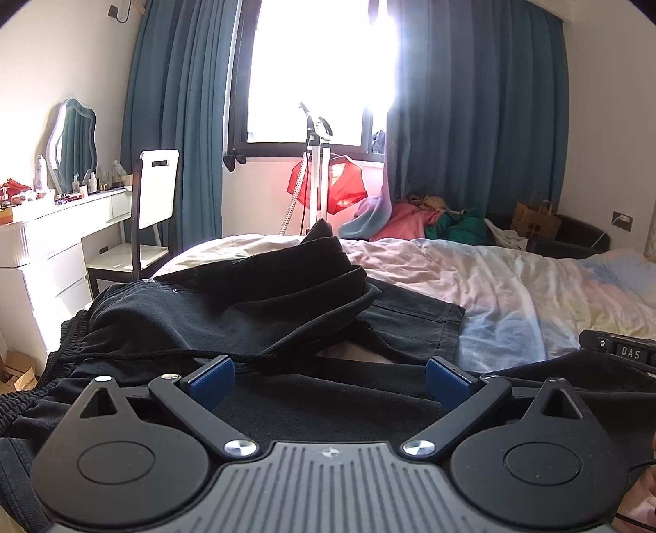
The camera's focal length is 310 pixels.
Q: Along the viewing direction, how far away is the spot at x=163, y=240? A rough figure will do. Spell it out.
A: six feet
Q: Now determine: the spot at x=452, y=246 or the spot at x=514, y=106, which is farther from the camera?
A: the spot at x=514, y=106
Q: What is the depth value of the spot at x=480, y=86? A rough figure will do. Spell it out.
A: five feet
